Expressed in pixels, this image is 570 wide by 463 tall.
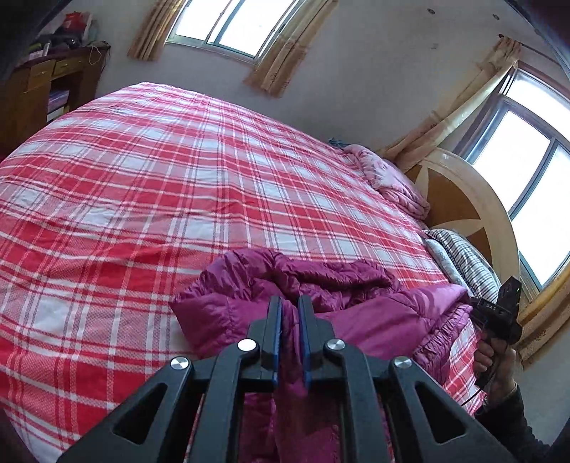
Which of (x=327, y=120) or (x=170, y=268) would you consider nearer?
(x=170, y=268)

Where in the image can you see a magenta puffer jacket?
[374, 313]

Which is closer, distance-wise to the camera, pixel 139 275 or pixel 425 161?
pixel 139 275

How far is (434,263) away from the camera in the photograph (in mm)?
860

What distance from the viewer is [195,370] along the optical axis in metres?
0.063

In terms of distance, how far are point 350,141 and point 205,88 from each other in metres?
1.706

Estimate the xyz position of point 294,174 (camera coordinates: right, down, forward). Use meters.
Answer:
(0.021, -0.228, 0.681)

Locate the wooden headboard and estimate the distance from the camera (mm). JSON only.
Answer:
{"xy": [460, 199], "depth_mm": 1107}

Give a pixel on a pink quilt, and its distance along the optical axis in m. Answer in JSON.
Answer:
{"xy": [388, 178], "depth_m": 1.151}

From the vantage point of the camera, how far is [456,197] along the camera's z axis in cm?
113.4

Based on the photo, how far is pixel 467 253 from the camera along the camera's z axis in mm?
844

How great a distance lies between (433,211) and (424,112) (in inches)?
38.16

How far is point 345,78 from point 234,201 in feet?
7.354

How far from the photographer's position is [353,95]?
1905 millimetres

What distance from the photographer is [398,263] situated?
0.634 meters

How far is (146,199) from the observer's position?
0.312m

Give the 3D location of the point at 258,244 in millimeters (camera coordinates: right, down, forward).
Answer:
(-50, -1, 375)

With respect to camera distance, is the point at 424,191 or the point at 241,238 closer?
the point at 241,238

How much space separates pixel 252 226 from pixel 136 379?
12.43 inches

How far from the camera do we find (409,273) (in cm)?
63.1
